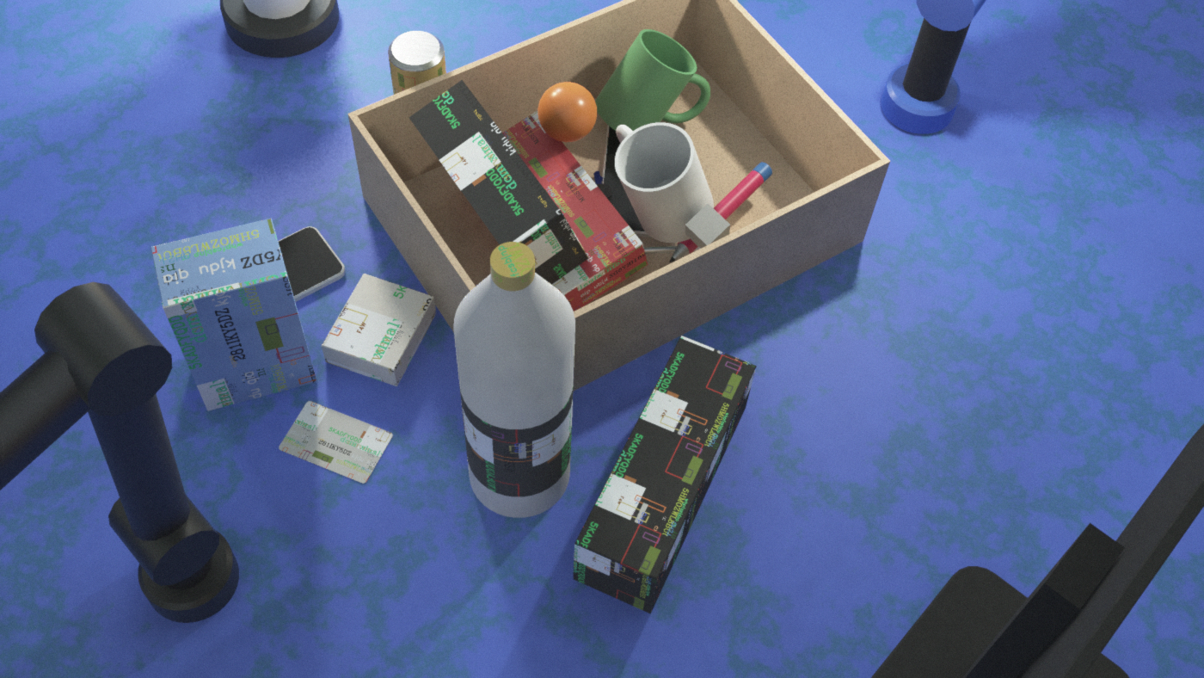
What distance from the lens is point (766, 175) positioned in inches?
49.83

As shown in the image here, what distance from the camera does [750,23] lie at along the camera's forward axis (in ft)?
4.196

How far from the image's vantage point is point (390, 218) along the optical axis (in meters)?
1.229

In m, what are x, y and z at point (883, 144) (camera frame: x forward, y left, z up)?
(1.357, -0.295, 0.204)

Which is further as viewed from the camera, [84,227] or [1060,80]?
[1060,80]

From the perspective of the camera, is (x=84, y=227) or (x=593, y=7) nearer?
(x=84, y=227)

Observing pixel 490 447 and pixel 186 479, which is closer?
pixel 490 447

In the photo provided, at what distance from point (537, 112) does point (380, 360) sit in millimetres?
302

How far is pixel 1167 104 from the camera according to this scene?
1404 mm

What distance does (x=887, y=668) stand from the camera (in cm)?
103.8

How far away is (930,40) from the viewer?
1.281m

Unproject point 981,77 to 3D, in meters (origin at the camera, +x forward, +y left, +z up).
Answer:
(1.416, -0.415, 0.285)

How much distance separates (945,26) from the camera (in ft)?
4.087

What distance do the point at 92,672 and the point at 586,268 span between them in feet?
1.757

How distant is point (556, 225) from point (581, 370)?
0.437 feet

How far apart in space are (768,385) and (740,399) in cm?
10.2

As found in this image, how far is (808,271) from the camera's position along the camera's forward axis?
1.263 m

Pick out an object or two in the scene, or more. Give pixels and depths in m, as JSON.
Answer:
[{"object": "marker", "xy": [730, 203], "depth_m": 1.246}, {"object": "ball", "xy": [567, 112], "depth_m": 1.215}]
